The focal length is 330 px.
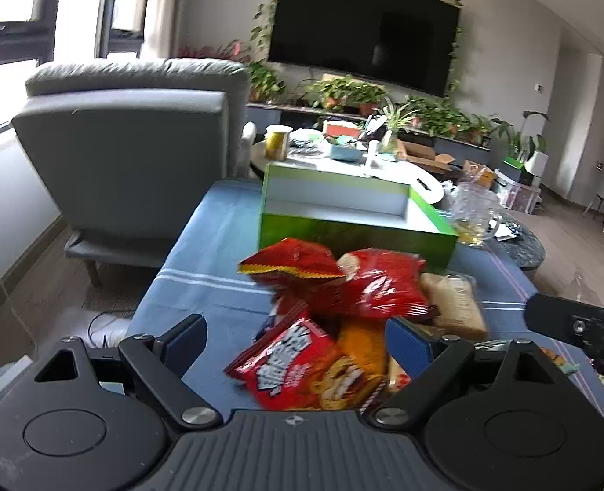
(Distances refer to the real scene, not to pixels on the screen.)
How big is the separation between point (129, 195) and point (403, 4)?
2.71m

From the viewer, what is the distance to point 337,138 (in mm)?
1386

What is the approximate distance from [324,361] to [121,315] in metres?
0.91

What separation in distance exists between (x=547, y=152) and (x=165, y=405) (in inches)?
186.94

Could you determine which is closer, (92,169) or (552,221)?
(92,169)

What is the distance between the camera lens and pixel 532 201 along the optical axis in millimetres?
2578

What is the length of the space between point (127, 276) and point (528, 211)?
10.711ft

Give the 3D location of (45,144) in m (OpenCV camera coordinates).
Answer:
(-0.609, -0.242, 0.584)

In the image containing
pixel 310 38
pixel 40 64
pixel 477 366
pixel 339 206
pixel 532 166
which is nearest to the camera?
pixel 477 366

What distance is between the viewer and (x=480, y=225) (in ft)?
1.80

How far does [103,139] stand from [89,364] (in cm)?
70.9

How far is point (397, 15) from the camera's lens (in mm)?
2217

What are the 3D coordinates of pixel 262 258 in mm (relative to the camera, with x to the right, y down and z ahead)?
(-36, 12, 304)

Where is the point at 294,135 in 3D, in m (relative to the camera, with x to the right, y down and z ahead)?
(-0.029, -0.464, 1.346)

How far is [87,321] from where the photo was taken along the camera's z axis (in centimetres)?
87.1

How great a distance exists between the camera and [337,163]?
122.7cm

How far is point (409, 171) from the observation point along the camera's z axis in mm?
1314

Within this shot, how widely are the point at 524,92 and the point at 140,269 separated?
3.78 meters

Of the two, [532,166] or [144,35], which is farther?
[532,166]

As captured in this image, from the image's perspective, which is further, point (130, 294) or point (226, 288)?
point (130, 294)

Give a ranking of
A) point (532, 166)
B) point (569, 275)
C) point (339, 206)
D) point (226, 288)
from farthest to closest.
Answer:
point (532, 166)
point (569, 275)
point (339, 206)
point (226, 288)

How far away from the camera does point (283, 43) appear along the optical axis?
7.583 feet

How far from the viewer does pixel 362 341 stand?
287 mm
